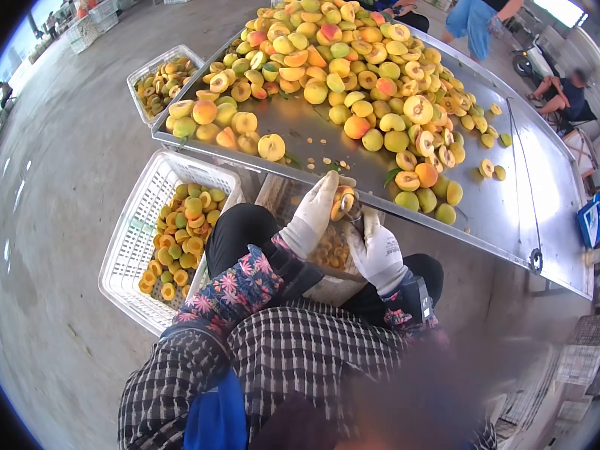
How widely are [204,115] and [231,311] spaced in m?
0.419

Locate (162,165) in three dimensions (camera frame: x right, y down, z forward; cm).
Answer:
(-49.2, -20.9, 70.1)

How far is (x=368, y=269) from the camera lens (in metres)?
0.340

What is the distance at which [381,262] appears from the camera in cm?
33.4

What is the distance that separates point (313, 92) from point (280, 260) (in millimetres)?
456

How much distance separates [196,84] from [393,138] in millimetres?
581

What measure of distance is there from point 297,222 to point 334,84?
0.412 meters

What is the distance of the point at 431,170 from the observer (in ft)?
1.601

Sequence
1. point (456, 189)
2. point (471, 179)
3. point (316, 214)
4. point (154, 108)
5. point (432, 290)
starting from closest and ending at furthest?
point (316, 214), point (432, 290), point (456, 189), point (471, 179), point (154, 108)

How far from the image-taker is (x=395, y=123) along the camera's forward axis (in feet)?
1.622

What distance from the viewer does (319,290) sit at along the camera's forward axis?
2.695 feet

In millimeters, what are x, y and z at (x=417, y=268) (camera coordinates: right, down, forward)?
(241, 92, 428)

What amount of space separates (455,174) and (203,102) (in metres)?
0.706

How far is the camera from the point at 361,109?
0.519 m

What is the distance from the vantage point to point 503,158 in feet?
1.980

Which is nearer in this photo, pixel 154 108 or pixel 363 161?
pixel 363 161

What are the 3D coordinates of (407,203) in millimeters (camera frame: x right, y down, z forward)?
(248, -51, 493)

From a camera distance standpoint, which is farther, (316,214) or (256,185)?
(256,185)

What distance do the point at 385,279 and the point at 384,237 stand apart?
6.7 centimetres

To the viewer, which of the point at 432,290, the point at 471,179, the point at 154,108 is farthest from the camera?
the point at 154,108

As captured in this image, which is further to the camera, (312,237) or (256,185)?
(256,185)

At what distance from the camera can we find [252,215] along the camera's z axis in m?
0.438

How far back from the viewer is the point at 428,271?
0.431m
